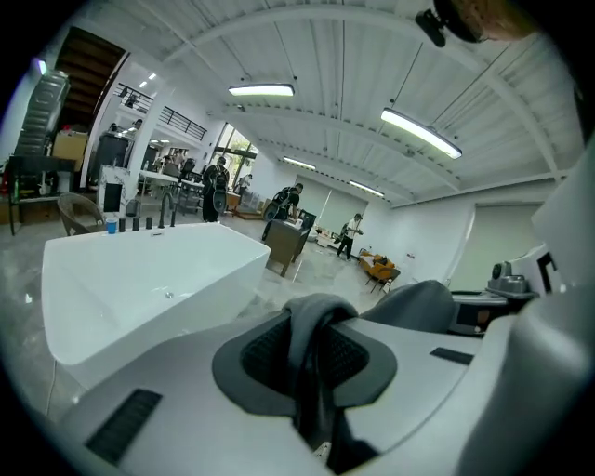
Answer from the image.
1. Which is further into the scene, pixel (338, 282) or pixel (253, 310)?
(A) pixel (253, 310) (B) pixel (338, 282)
(B) pixel (338, 282)
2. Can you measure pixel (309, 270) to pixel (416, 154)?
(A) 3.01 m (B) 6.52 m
(A) 3.01 m
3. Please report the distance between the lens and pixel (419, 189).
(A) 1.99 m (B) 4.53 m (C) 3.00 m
(C) 3.00 m
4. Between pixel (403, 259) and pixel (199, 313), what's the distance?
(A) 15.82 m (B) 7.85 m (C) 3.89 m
(C) 3.89 m
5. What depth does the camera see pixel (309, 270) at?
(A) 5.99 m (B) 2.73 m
(B) 2.73 m
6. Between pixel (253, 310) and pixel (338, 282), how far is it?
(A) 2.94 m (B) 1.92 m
(B) 1.92 m
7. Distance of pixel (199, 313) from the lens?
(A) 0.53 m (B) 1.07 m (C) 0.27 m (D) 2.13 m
(A) 0.53 m
